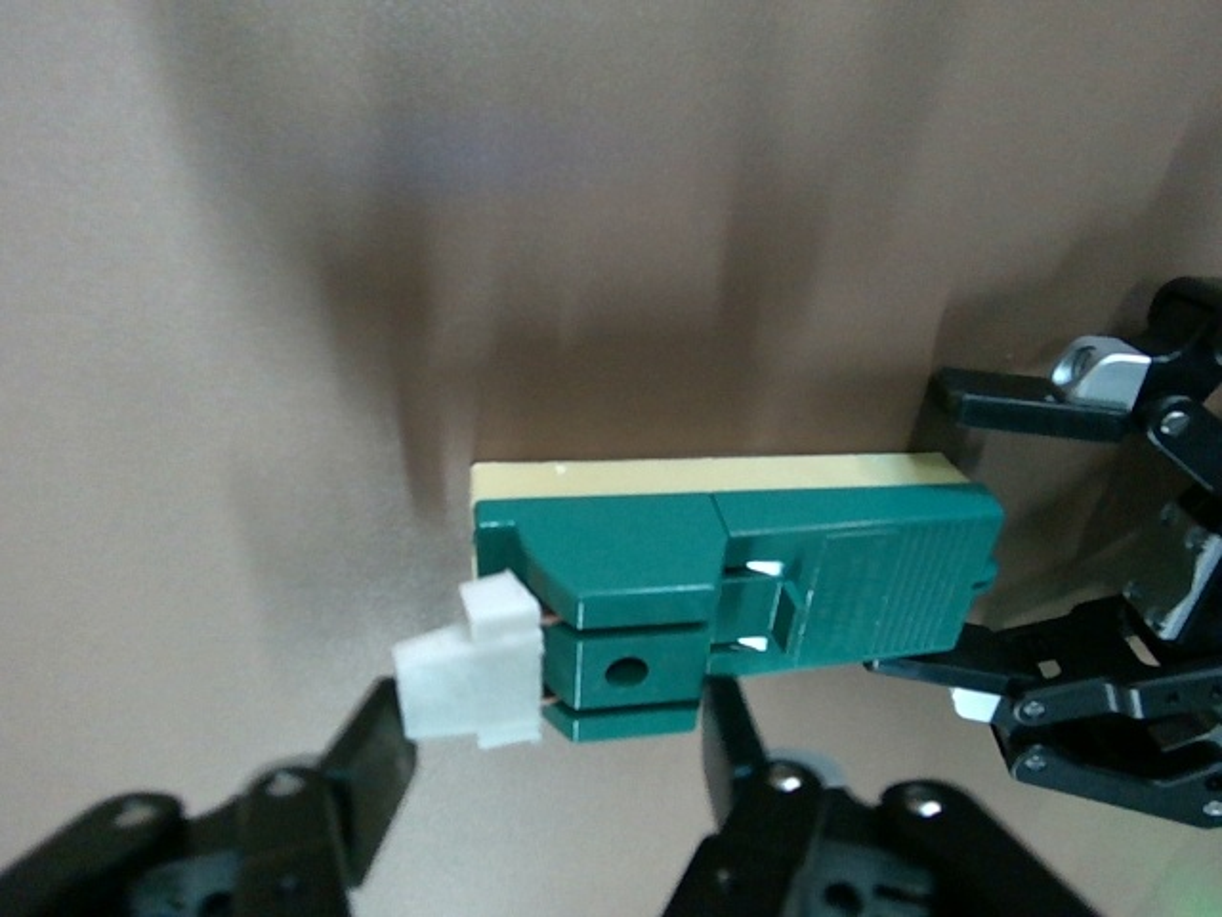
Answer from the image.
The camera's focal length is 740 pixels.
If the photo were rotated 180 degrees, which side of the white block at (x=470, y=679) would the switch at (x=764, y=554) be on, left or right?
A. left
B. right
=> A. left
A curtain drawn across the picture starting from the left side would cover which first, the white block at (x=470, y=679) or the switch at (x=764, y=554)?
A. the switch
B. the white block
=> B. the white block
